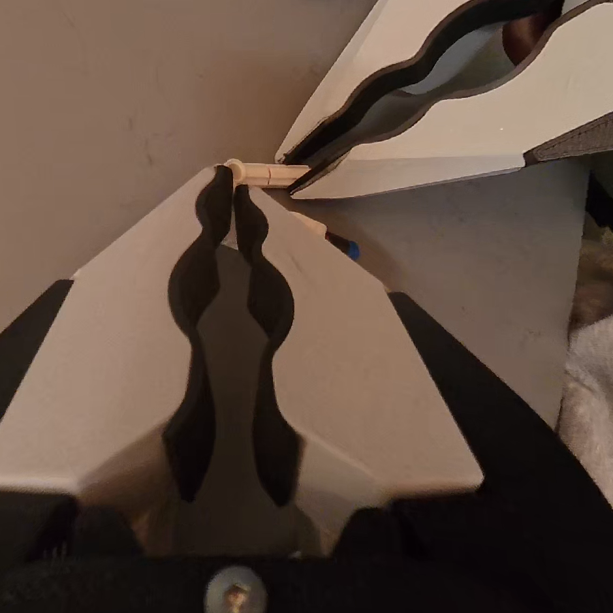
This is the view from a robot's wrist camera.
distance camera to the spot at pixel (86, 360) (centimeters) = 8
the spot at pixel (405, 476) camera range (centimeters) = 7
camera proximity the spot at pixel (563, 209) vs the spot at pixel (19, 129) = spot at pixel (19, 129)
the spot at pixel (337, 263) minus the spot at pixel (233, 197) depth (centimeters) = -3
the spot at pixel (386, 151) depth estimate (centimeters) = 14
